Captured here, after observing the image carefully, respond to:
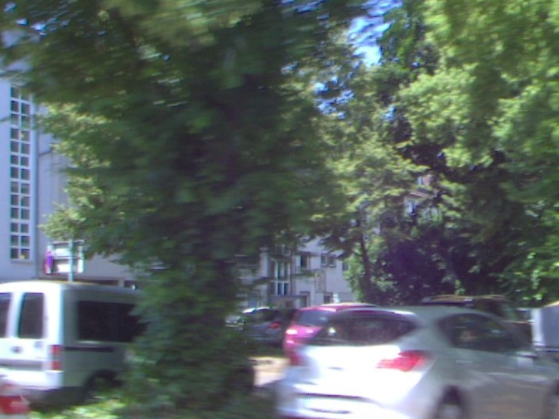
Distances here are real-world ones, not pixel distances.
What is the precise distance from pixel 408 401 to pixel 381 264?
3432 centimetres

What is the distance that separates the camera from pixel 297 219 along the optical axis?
982 centimetres

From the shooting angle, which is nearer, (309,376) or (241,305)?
(309,376)

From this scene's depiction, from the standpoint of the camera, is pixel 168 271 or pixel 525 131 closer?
pixel 168 271

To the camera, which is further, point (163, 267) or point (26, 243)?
point (26, 243)

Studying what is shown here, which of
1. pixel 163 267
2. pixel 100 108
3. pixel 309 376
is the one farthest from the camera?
pixel 163 267

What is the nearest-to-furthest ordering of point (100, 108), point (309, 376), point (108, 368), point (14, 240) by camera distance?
point (309, 376) → point (100, 108) → point (108, 368) → point (14, 240)

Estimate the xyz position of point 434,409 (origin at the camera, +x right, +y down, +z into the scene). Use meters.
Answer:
(1.40, 1.73, 7.12)

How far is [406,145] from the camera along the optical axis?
118ft

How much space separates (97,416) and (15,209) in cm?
3126

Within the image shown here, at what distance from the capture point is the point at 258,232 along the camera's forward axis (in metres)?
8.24

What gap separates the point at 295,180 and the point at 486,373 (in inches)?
113

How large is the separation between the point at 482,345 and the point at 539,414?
1.32 metres

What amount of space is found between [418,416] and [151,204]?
4.11 meters

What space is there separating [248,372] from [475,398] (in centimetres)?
433

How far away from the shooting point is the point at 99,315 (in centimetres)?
1232

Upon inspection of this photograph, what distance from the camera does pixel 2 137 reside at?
39.0m

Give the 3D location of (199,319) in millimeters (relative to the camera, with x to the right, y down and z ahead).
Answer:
(-961, 1315, 10172)

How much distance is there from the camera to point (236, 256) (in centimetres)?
1028

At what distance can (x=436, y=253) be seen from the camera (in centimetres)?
3887

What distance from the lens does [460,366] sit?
7.55 meters

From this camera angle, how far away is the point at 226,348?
9876 millimetres

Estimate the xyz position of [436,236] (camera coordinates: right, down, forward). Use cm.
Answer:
(844, 136, 4288)
